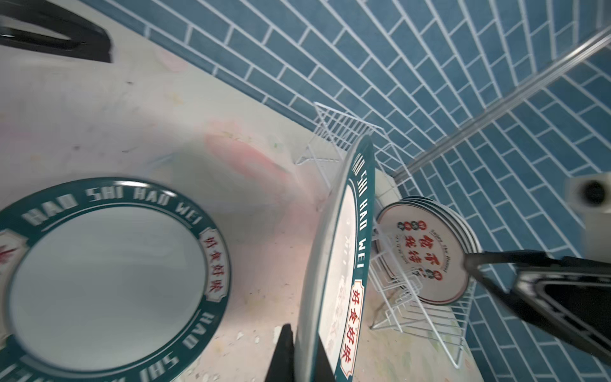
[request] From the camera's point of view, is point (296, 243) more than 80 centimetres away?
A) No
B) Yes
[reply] A
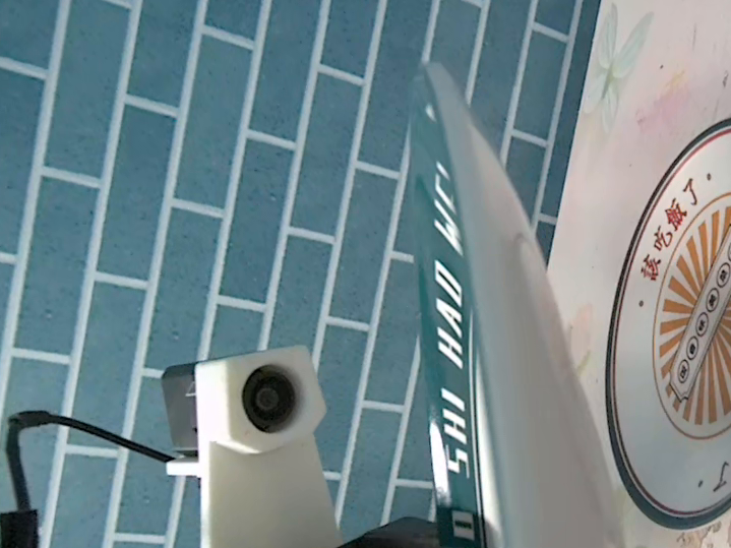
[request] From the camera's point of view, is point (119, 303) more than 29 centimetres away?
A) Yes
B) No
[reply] A
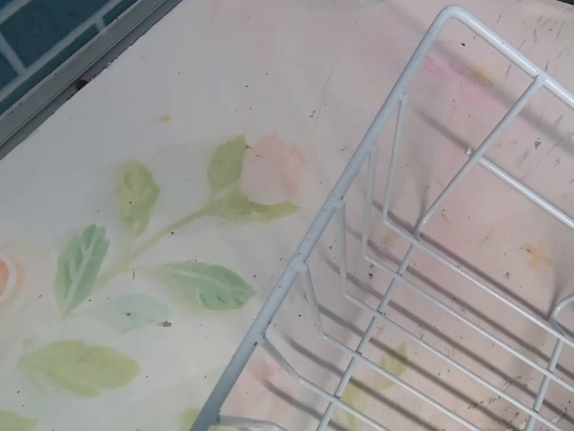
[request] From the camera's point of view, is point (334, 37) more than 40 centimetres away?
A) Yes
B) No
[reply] B
